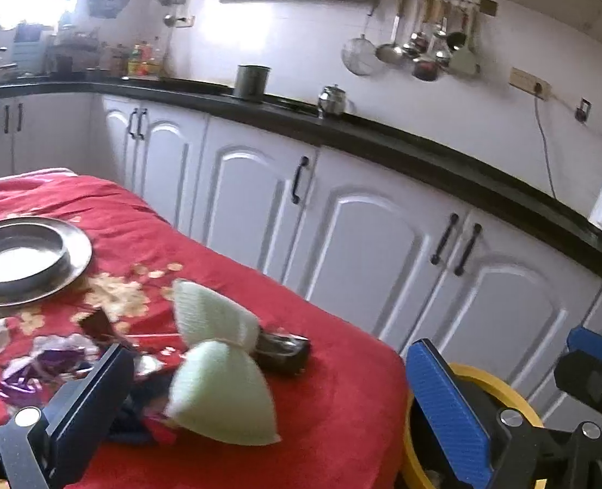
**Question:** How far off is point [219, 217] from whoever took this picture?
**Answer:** 41.6 inches

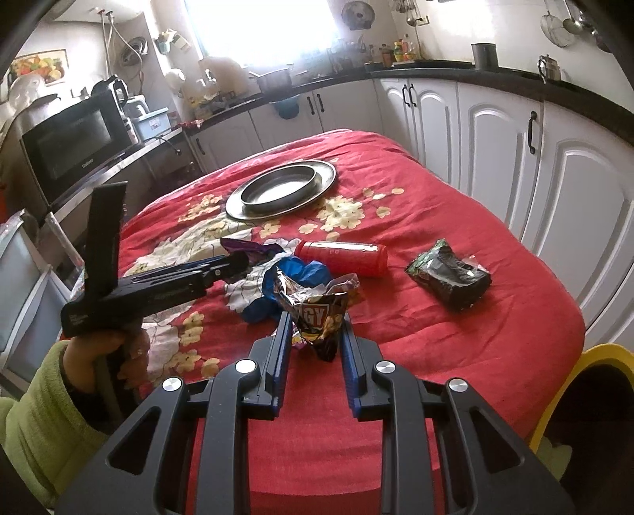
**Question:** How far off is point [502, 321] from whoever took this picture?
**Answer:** 5.9 inches

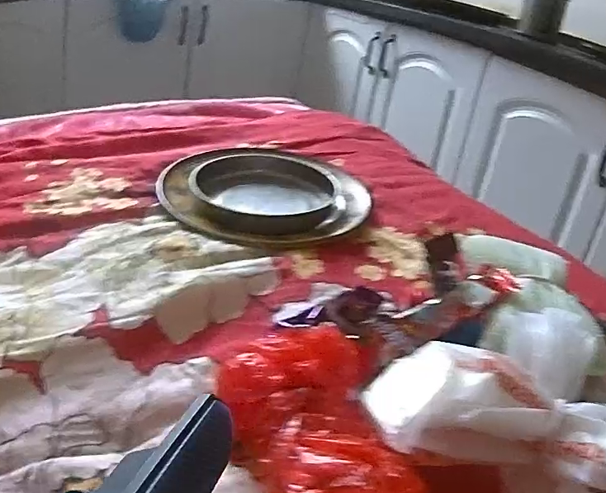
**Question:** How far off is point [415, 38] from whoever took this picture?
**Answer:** 48.8 inches

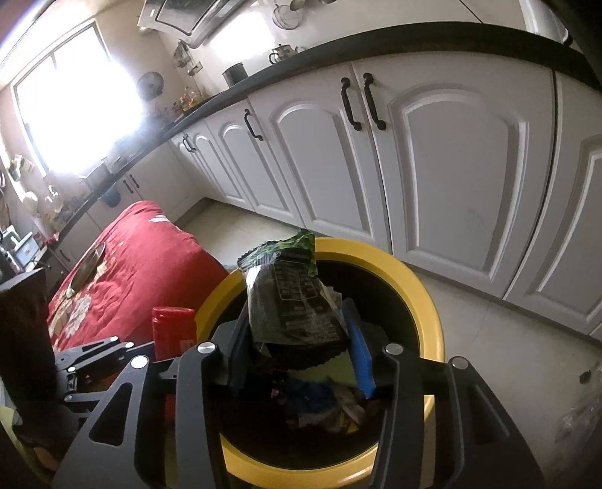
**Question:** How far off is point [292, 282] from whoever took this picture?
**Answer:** 4.3 inches

